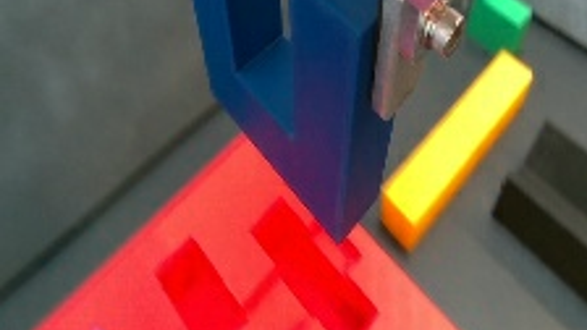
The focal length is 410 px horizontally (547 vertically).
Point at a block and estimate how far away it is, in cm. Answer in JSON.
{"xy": [436, 168], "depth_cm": 37.3}
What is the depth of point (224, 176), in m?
0.35
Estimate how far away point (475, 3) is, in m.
0.49
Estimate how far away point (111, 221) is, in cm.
39.3
